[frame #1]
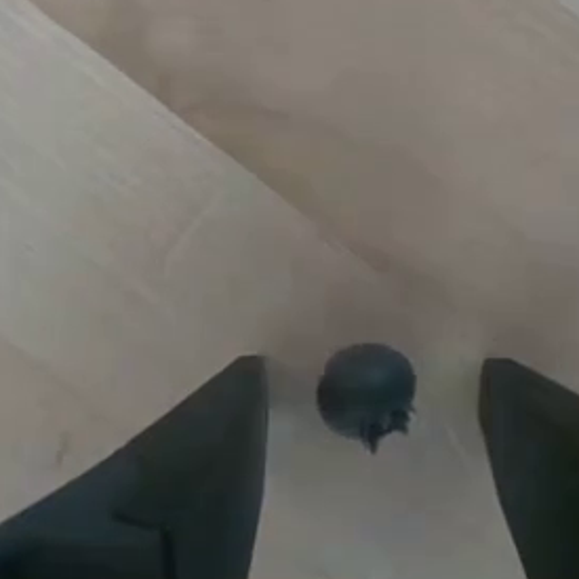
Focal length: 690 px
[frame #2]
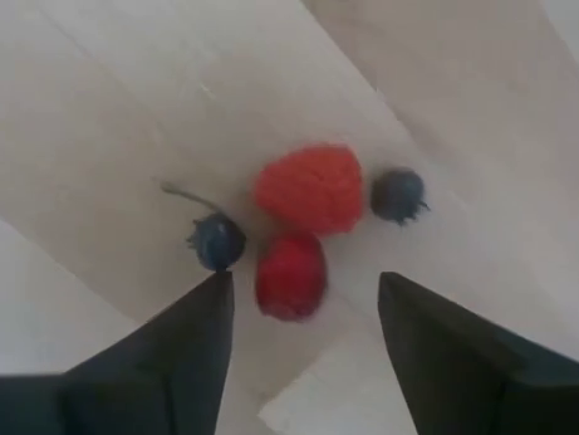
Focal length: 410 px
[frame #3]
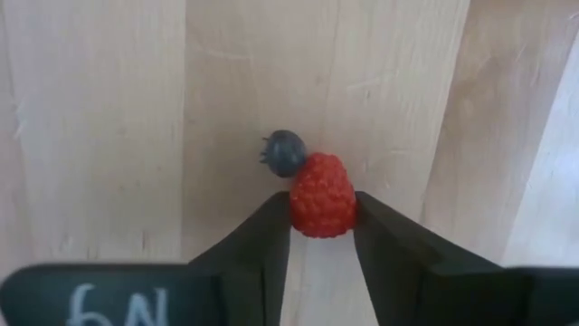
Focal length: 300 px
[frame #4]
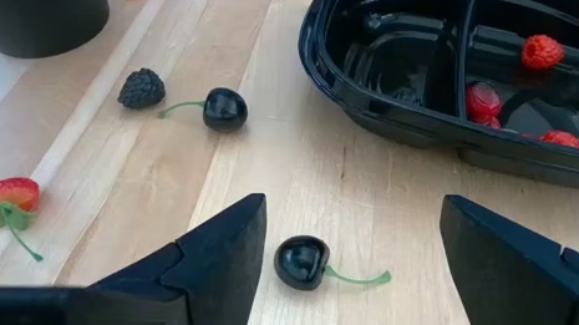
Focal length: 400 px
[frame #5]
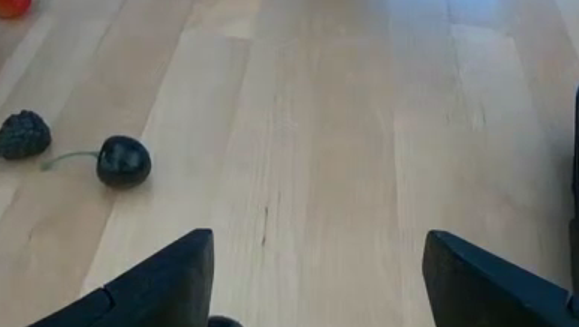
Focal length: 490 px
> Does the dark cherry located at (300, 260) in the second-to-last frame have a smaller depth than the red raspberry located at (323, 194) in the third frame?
no
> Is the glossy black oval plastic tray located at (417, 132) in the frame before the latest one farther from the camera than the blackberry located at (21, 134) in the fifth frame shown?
no
